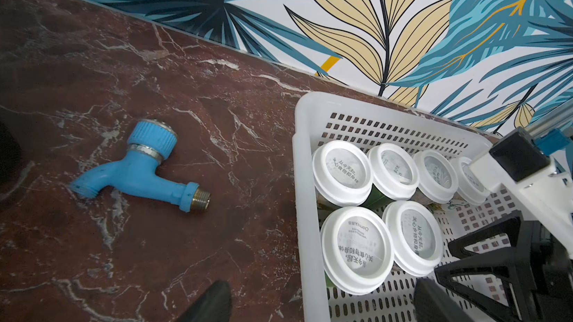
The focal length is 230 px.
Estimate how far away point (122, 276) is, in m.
0.196
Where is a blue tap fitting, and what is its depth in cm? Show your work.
Location: (128, 173)
Edge pixels: (139, 196), (150, 119)
Apparent size = sqrt((150 - 139)**2 + (196 - 119)**2) = 78 px
Actual size ~ 7.1 cm
Distance = focal length * actual size / apparent size = 230 * 7.1 / 78 = 20.9 cm
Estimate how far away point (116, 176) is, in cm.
21.2
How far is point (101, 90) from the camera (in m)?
0.268
